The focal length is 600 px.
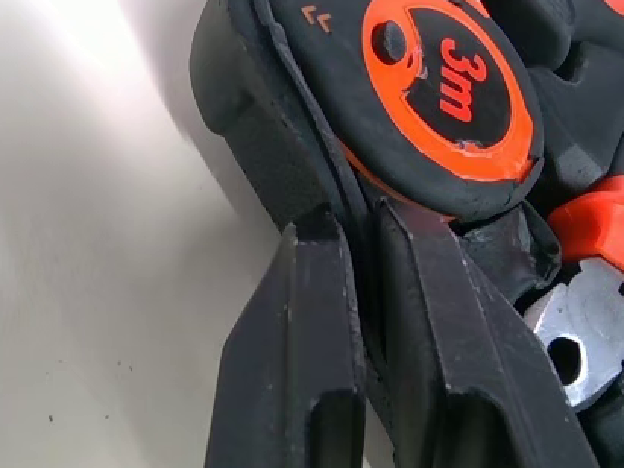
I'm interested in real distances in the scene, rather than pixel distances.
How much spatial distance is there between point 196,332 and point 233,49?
0.167 ft

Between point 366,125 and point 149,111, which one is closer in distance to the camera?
point 366,125

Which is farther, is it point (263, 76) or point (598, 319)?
point (598, 319)

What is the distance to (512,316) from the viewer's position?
7.1cm

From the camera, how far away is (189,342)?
11.0 centimetres

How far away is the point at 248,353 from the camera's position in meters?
0.068

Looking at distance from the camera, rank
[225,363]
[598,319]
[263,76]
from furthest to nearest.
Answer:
[598,319] → [263,76] → [225,363]

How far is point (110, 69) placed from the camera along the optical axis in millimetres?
120

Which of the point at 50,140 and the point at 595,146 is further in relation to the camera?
the point at 595,146

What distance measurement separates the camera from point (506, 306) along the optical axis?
72mm

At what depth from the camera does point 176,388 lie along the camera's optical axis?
0.351ft

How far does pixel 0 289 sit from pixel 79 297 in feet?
0.041

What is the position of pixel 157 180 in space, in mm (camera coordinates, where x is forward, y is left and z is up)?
(116, 30, 11)

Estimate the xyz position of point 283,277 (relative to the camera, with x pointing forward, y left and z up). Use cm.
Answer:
(7.7, 0.4, -0.5)

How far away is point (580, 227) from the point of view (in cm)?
12.5

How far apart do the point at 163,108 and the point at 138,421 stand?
61 mm

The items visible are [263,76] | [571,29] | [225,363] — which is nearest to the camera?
[225,363]

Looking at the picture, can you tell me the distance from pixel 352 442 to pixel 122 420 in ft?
0.176

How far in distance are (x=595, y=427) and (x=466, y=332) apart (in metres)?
0.067

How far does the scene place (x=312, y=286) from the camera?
73 mm

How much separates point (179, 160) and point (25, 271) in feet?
0.116

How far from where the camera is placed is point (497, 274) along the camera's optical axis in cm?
11.2

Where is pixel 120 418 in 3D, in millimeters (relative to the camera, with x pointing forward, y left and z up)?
(102, 32, -31)
